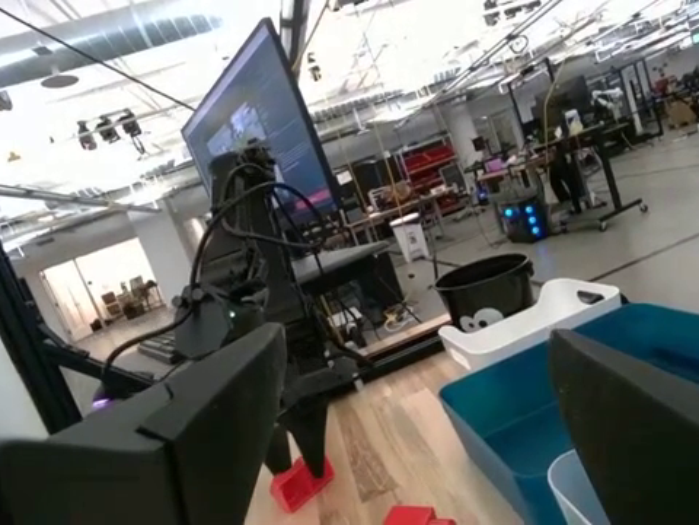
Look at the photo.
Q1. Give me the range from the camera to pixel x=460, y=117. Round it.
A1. ~525 centimeters

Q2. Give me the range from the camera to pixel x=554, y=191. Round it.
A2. ~510 centimeters

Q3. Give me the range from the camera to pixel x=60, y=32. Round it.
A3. ~314 centimeters

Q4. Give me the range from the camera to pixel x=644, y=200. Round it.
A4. ~486 centimeters

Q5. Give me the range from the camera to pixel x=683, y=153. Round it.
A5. ~550 centimeters

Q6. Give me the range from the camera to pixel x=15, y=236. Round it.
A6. ~457 centimeters

